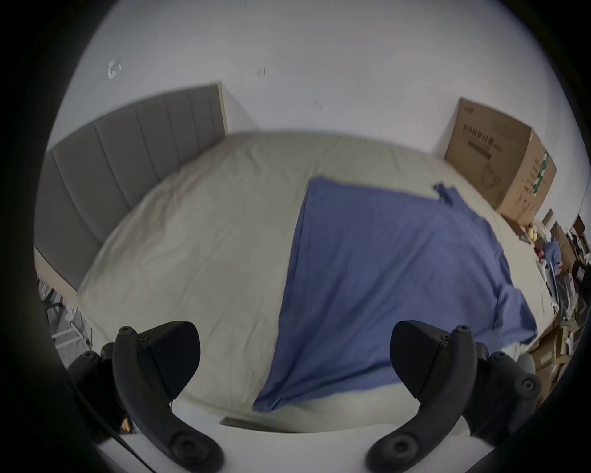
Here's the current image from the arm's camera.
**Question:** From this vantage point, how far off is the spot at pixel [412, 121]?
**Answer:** 75.5 cm

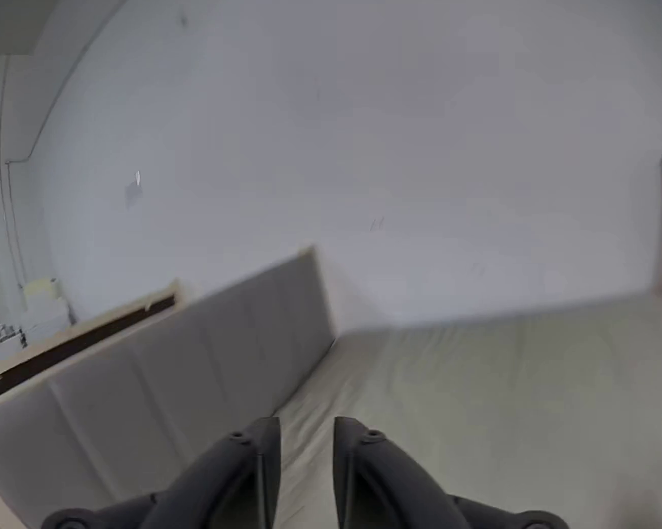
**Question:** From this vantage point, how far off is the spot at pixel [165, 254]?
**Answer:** 148.8 cm

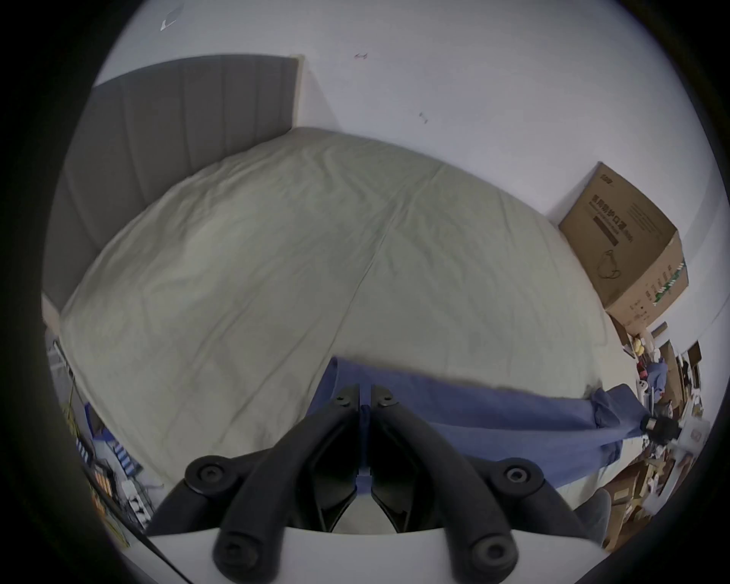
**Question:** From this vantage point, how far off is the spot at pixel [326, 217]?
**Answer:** 36.8 cm

